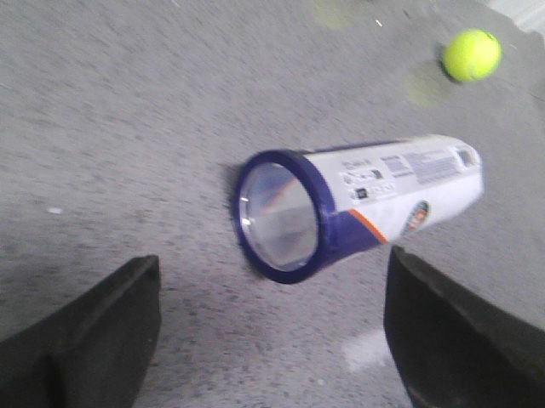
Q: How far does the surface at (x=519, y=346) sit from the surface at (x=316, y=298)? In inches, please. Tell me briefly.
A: Just about 8.8 inches.
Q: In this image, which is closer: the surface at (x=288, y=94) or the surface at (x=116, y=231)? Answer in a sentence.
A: The surface at (x=116, y=231) is in front.
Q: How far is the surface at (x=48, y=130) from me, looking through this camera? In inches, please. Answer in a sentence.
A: It's about 8.8 inches away.
